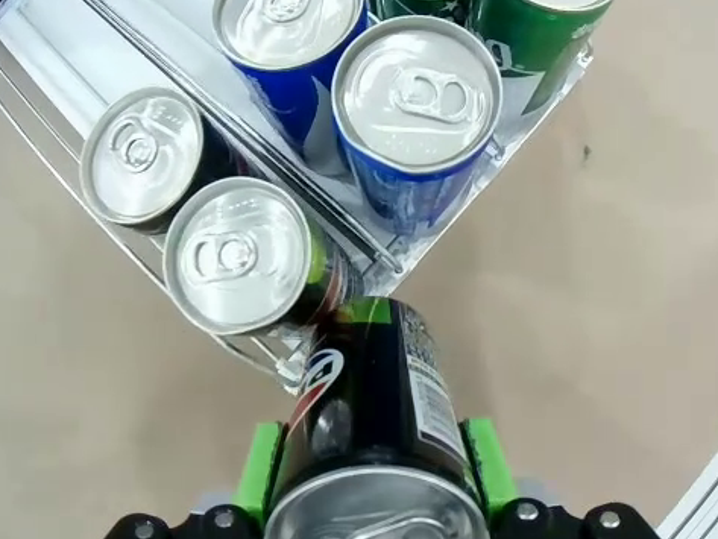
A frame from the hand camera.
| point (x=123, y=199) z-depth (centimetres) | 18.0 |
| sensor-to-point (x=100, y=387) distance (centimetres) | 30.7 |
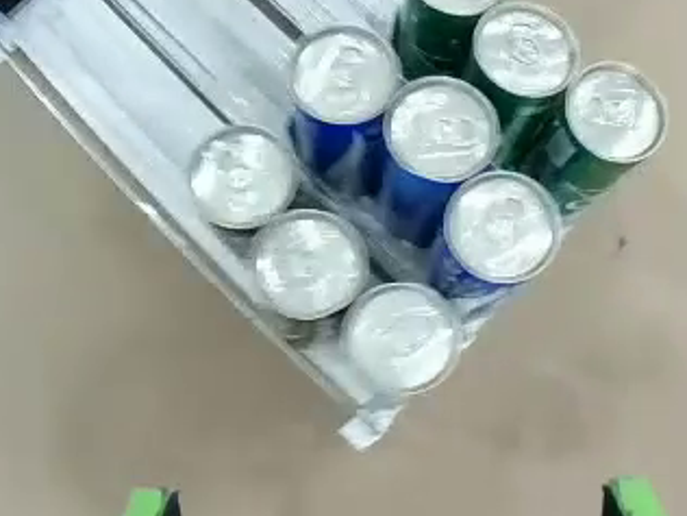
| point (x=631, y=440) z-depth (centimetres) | 46.6 |
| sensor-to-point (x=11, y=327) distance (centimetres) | 47.7 |
